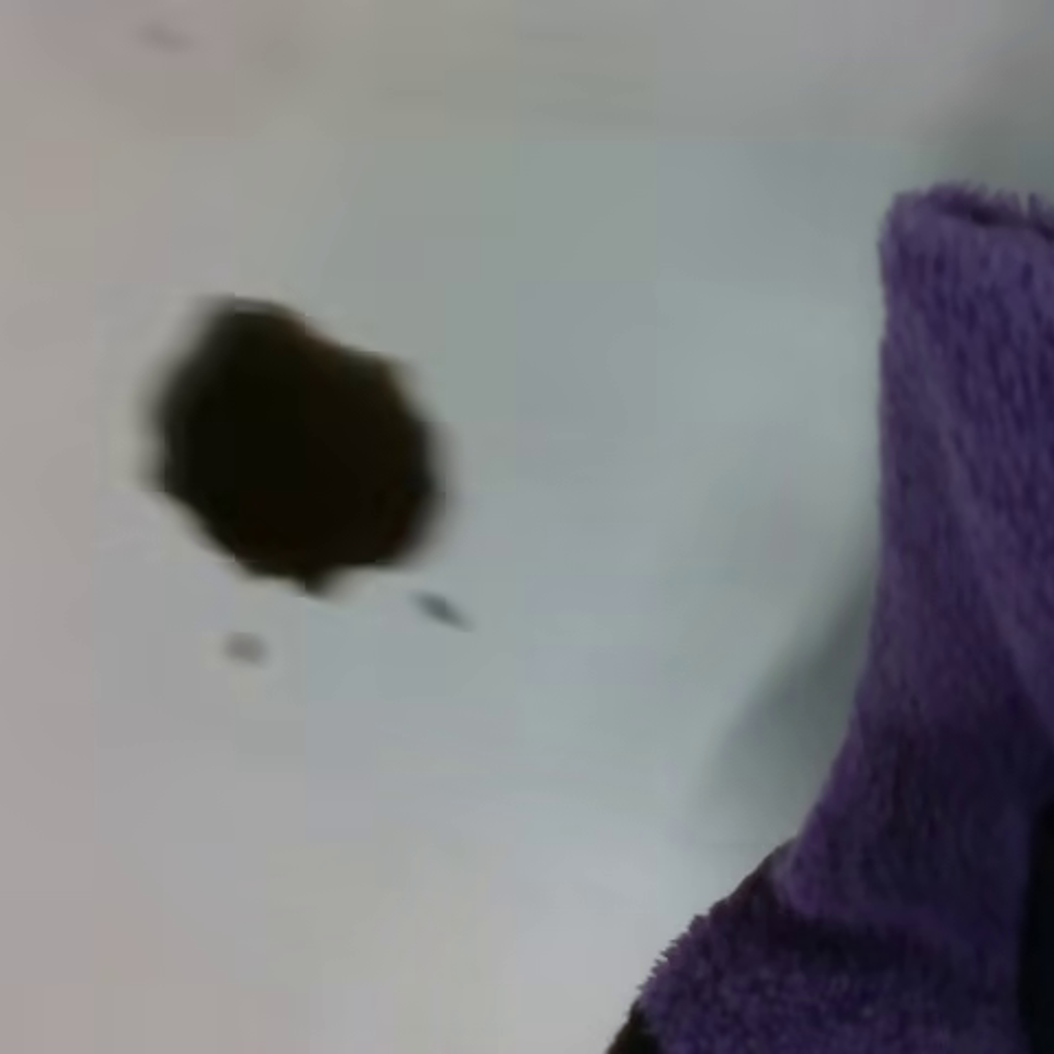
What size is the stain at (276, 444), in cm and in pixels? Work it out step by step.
Real size ~ 4.5 cm
Edges: (165, 386), (431, 526)
Size in the image = sqrt((431 - 165)**2 + (526 - 386)**2) = 301 px
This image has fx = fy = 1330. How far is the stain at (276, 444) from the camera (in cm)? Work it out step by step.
Distance = focal length * real size / size in the image = 1330 * 4.5 / 301 = 19.9 cm
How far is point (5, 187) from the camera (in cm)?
20.0
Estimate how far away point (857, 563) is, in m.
0.189
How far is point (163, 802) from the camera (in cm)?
21.5
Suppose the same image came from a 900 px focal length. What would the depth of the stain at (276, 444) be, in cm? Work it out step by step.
Distance = focal length * real size / size in the image = 900 * 4.5 / 301 = 13.5 cm
